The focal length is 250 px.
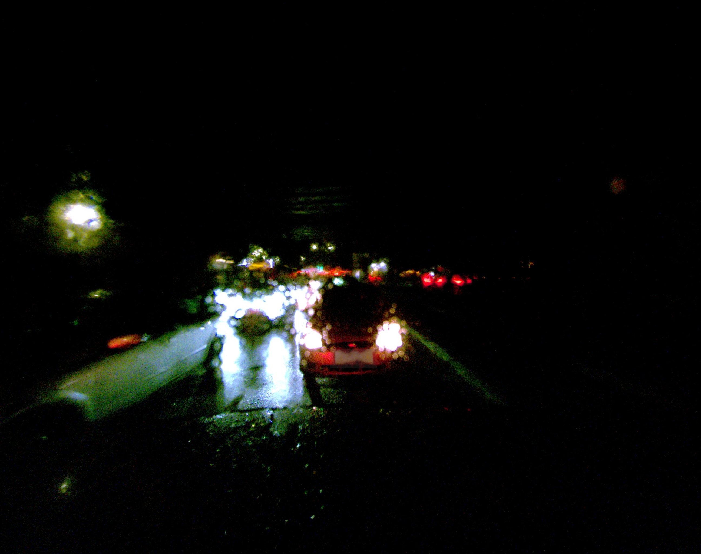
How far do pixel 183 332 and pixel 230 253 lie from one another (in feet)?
78.3

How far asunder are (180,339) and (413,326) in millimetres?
5851

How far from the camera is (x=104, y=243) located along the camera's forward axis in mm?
12010

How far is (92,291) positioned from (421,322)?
14698 mm

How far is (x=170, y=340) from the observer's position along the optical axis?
11.0 feet

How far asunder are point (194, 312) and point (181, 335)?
0.61 metres

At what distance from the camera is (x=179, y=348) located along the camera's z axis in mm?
3419

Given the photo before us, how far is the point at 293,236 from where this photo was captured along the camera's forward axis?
20727 millimetres

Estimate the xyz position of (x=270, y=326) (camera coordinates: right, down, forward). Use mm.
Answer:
(-2807, 1612, 8491)

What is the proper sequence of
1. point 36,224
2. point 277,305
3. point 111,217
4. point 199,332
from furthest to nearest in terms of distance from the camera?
point 111,217 → point 36,224 → point 277,305 → point 199,332

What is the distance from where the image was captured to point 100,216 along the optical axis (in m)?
13.4

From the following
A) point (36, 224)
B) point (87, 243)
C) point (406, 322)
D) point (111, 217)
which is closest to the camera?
point (406, 322)

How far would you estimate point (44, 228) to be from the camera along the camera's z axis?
9.64m

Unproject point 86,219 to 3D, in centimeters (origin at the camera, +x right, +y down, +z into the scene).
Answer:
(-1208, -272, 1121)

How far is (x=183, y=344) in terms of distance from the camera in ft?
11.6

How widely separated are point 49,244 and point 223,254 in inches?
550

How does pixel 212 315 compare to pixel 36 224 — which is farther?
pixel 36 224

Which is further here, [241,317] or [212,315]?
[241,317]

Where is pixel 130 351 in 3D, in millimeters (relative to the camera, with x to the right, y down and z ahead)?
(-2226, 721, 2472)

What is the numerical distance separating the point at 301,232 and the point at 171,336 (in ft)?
52.5

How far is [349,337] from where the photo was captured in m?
3.68

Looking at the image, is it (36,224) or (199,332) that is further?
(36,224)

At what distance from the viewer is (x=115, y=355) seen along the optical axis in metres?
2.39
